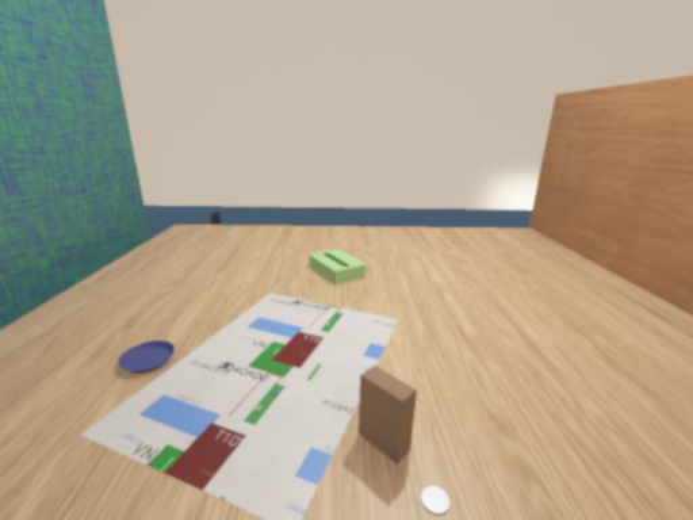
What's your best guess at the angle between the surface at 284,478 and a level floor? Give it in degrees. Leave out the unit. 0
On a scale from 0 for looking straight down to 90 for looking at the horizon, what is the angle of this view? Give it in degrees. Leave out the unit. 69
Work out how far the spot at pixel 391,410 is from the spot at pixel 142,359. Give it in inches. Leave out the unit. 12
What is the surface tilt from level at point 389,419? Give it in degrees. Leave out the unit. 90
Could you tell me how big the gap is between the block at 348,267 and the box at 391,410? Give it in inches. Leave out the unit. 12
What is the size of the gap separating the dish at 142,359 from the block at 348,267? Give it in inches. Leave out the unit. 10
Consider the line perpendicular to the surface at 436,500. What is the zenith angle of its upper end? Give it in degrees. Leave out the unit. 0
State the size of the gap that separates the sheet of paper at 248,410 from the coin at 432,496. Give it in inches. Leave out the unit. 3
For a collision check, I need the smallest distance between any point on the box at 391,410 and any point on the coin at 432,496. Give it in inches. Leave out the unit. 1
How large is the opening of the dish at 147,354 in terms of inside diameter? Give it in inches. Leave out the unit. 2
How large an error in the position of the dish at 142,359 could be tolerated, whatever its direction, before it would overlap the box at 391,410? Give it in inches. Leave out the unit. 9
